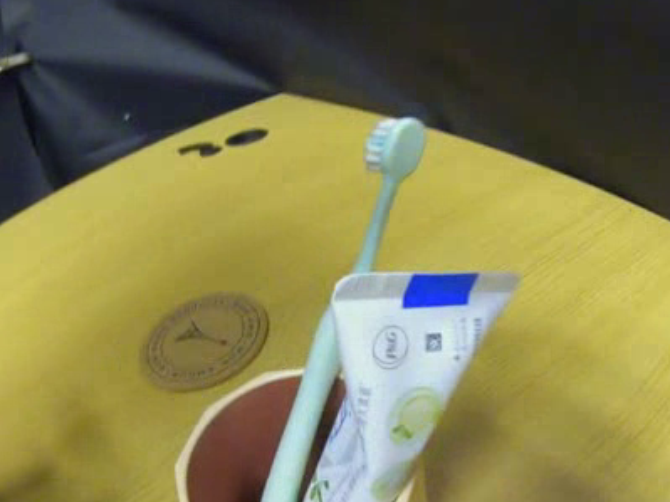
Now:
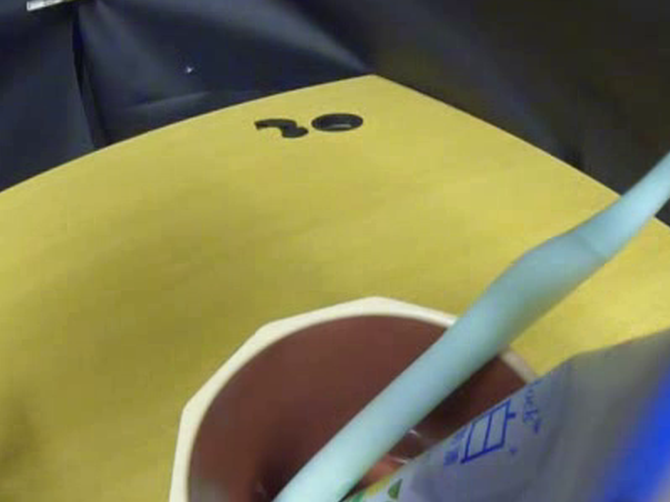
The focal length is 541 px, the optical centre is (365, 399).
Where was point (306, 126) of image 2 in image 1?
[221, 145]
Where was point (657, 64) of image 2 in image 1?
[476, 28]
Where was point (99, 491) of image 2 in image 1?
[63, 430]
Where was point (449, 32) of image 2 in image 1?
[328, 45]
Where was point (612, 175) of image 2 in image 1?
[478, 135]
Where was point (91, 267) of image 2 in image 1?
[56, 281]
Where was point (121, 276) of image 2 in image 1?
[80, 283]
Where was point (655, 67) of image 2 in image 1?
[478, 38]
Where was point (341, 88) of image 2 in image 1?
[255, 108]
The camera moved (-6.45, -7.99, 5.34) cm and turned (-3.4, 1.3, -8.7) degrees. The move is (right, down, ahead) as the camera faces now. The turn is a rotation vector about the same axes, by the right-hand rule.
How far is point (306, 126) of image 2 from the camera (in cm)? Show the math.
In image 1: (221, 145)
Lens distortion: too large to triangulate
Depth by eye ≈ 51.1 cm
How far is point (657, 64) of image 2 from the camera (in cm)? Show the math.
In image 1: (476, 28)
Lens distortion: too large to triangulate
Depth by eye ≈ 25.5 cm
